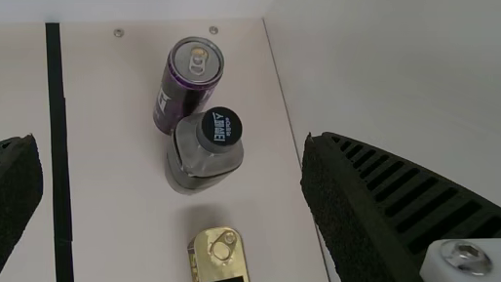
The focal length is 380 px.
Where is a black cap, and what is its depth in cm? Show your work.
Pixel: (221, 125)
Endpoints: (201, 127), (242, 127)
Size in the image = 242 − 201 = 41 px
True size ≈ 3.8 cm
Depth = focal length × true size ÷ size in the image = 380 × 3.8 ÷ 41 = 35.2 cm
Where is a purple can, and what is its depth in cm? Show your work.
Pixel: (193, 71)
Endpoints: (162, 80), (210, 93)
Size in the image = √((210 − 162)² + (93 − 80)²) = 50 px
True size ≈ 5.2 cm
Depth = focal length × true size ÷ size in the image = 380 × 5.2 ÷ 50 = 39.5 cm
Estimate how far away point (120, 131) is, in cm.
49.3
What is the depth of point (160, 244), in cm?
45.4
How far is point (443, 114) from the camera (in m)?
0.31
